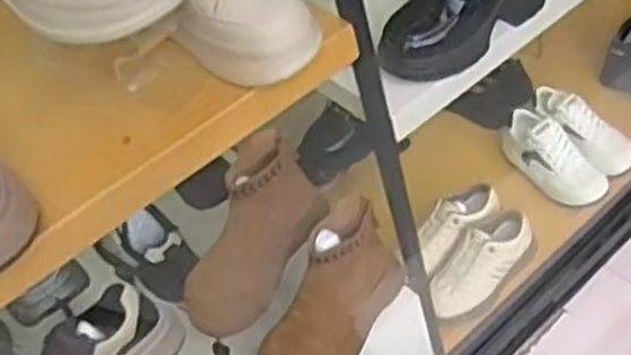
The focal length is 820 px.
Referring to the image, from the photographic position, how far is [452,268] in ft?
4.110

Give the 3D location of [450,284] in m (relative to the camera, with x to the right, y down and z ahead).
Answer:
(0.207, 0.165, 1.250)

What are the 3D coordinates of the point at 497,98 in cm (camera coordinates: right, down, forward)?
(34.6, -15.1, 155.0)

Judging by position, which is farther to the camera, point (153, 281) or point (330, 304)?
point (153, 281)

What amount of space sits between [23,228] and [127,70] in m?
0.171

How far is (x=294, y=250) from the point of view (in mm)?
1131

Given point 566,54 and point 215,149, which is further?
point 566,54

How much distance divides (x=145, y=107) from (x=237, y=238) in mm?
348

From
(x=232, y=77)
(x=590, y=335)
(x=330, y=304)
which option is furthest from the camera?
(x=590, y=335)

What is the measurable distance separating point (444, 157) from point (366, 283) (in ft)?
1.668

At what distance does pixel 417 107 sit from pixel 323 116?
450 millimetres

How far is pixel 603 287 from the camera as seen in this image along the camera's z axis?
137.2 centimetres

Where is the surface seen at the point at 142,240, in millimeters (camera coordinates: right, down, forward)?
(-231, 90, 1200)

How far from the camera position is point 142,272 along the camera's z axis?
3.887 feet

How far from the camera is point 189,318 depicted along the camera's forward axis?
1.086m

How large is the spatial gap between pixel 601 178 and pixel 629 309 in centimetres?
23.4

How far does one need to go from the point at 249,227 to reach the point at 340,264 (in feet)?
0.431

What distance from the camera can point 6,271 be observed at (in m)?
0.688

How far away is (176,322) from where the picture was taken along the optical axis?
1077 millimetres

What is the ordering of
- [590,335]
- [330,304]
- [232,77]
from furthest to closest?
1. [590,335]
2. [330,304]
3. [232,77]

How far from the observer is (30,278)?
71.1 cm

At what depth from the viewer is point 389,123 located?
913mm
